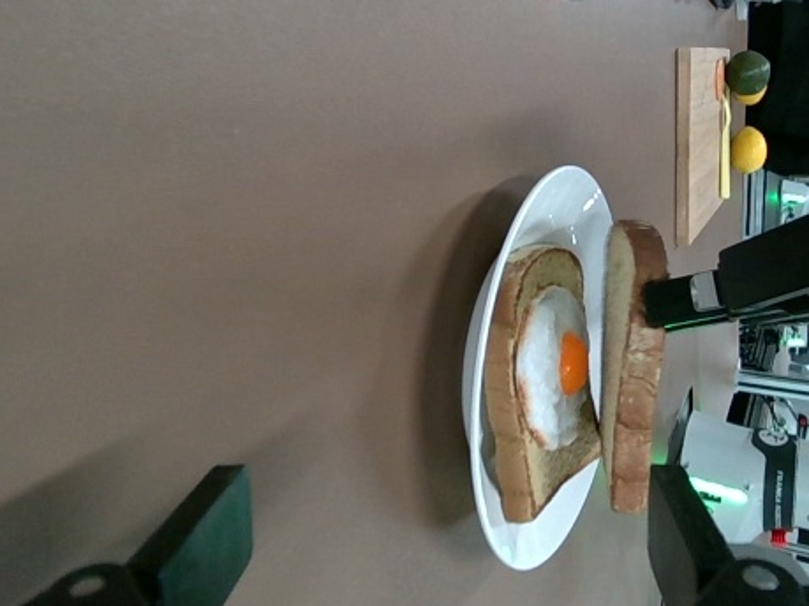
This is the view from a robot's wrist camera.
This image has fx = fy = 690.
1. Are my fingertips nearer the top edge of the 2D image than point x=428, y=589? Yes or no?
Yes.
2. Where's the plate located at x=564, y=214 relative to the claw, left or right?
Right.
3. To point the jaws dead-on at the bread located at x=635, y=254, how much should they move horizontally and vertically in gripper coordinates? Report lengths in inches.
3.4 inches to the right, 1.1 inches up.
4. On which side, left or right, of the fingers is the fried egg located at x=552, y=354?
Right.
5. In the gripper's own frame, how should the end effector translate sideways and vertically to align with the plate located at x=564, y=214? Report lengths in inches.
2.0 inches to the right, 1.8 inches up.
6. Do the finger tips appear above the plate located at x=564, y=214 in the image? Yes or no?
No.
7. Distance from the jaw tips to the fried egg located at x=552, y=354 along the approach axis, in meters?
0.199 meters.
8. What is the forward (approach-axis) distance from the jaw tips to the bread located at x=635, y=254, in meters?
0.205 meters.
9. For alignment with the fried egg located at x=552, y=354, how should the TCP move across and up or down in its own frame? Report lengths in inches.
1.6 inches to the right, 1.0 inches down.
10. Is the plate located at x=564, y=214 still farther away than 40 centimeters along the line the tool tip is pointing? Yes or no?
No.
